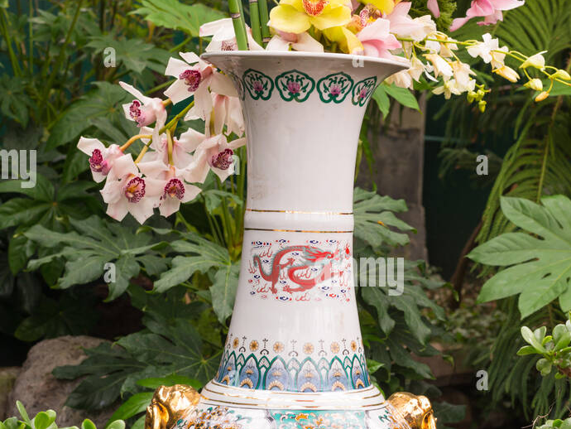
farther target (the vase flared rim @ [306, 58], the fatsia leaf @ [545, 256]) = the fatsia leaf
the vase neck @ [299, 223] observed depth = 5.4 ft
physical length of the vase neck @ [299, 223] = 1.2 ft
the vase flared rim @ [306, 58] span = 0.7 ft
